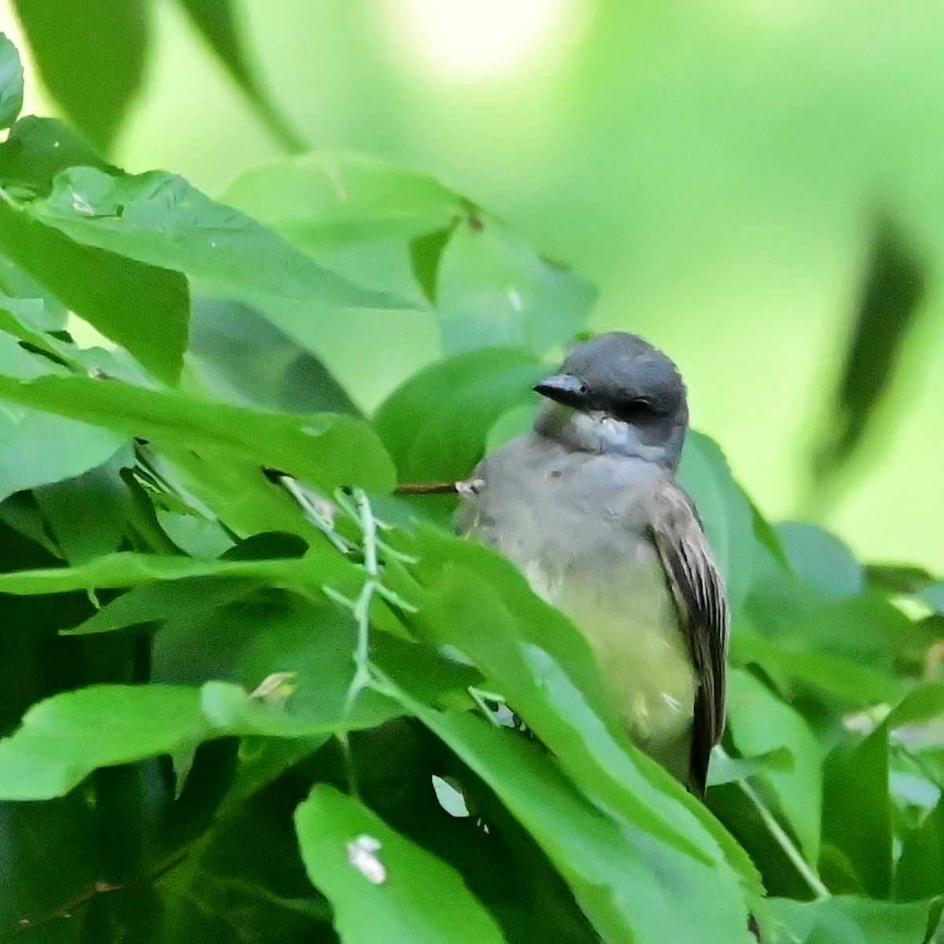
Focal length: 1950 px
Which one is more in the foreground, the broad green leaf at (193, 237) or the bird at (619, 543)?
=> broad green leaf
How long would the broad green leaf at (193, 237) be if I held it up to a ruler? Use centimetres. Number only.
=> 7.5
